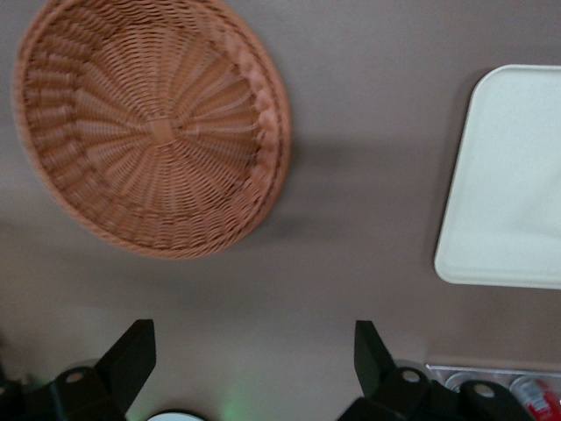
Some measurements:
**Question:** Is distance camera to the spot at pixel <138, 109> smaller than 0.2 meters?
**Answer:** no

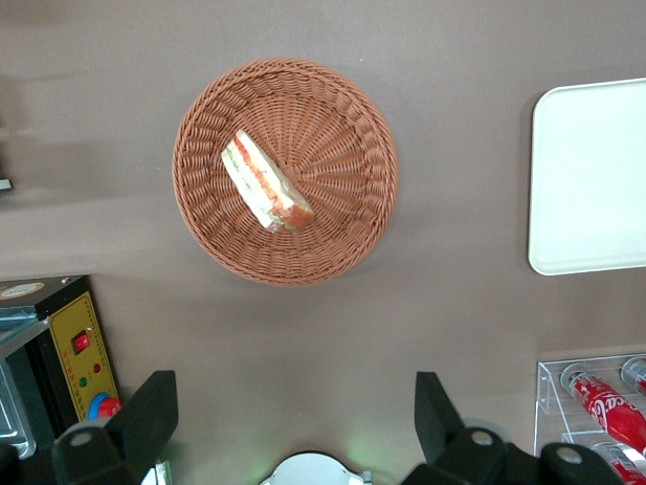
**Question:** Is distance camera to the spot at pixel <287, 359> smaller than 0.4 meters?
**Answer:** no

